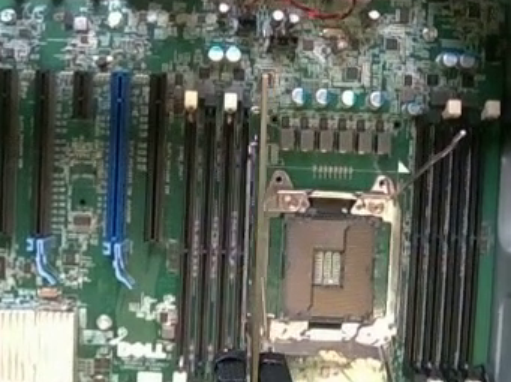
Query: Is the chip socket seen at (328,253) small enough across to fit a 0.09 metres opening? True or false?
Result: True.
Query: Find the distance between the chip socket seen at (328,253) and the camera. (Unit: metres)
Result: 0.319 metres.
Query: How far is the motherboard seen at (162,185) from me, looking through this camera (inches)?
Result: 12.5 inches.
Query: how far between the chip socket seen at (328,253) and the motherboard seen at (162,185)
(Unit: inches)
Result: 3.8 inches.
